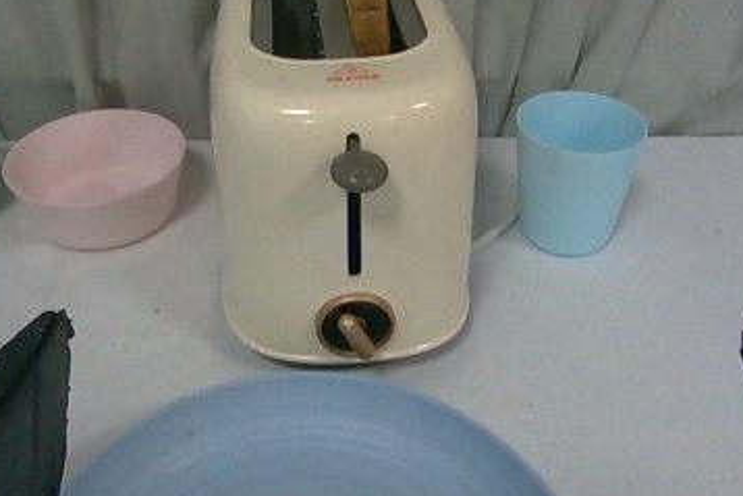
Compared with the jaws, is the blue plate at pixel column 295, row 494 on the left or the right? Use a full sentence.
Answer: The side of the gripper that the blue plate at pixel column 295, row 494 is on is the left.
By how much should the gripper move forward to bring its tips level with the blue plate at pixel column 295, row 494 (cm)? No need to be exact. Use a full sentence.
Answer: Along the gripper's pointing direction, the blue plate at pixel column 295, row 494 lies ahead of the fingertips by 16 cm.
